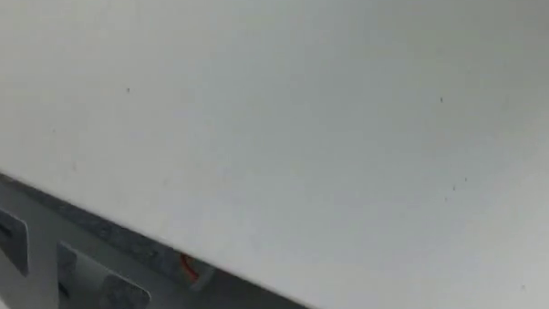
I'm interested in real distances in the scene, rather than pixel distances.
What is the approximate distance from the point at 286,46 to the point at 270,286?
98 mm

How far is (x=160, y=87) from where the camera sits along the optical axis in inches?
13.83

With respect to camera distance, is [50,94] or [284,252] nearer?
[284,252]

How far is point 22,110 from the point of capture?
0.392 m

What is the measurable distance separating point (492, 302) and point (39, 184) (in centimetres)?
21.4

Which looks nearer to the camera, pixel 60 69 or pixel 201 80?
pixel 201 80

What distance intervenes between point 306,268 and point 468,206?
7.3 centimetres

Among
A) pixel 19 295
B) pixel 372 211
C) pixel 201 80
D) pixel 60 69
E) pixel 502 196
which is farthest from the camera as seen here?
pixel 19 295

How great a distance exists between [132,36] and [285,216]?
0.329 feet

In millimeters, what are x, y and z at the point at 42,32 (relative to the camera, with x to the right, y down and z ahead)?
(-101, -54, 379)

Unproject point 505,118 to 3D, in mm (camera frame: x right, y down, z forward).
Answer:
(79, -12, 277)

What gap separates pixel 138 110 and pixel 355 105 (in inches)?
3.99

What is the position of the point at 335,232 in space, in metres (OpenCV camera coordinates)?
(0.023, 0.030, 0.319)

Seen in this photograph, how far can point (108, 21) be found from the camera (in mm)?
359

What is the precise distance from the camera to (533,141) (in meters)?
0.274

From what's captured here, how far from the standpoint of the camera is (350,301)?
1.050ft

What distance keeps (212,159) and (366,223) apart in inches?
2.81

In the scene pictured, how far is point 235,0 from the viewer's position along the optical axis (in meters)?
0.326

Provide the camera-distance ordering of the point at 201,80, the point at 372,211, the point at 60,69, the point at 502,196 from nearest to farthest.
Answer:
1. the point at 502,196
2. the point at 372,211
3. the point at 201,80
4. the point at 60,69

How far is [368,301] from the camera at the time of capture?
1.038 ft

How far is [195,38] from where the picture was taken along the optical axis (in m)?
0.339

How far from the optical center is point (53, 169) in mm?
388

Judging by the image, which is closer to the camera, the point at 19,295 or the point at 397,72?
the point at 397,72
